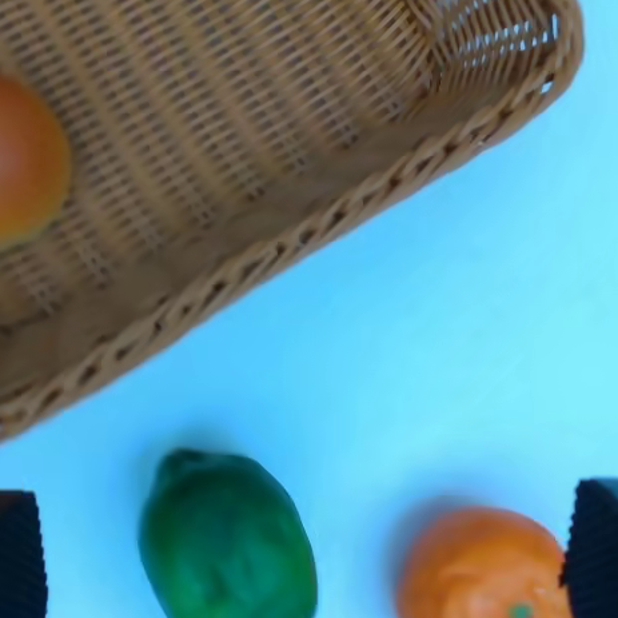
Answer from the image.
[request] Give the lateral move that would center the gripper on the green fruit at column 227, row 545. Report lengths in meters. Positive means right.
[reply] -0.022
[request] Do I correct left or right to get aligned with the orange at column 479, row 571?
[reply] right
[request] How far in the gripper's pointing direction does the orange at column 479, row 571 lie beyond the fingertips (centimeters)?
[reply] 13.6
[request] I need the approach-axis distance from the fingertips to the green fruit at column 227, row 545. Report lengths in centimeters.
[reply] 12.2
